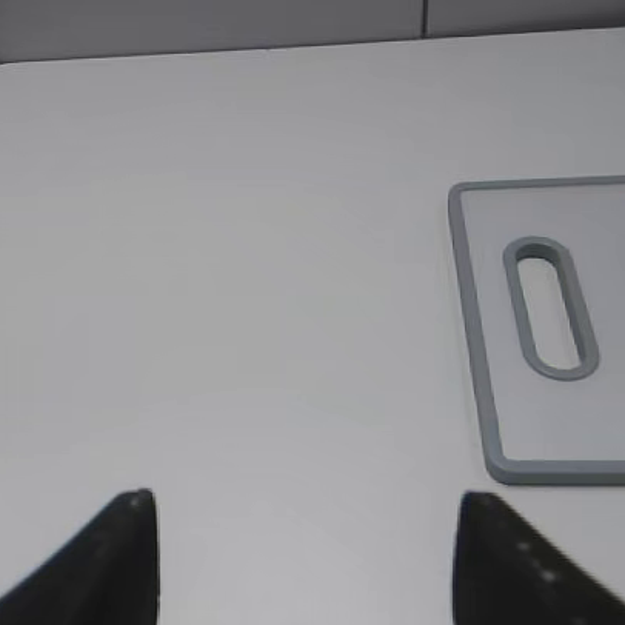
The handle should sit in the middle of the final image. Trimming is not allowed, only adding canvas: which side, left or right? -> Right.
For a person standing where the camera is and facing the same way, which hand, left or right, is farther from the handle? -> Left.
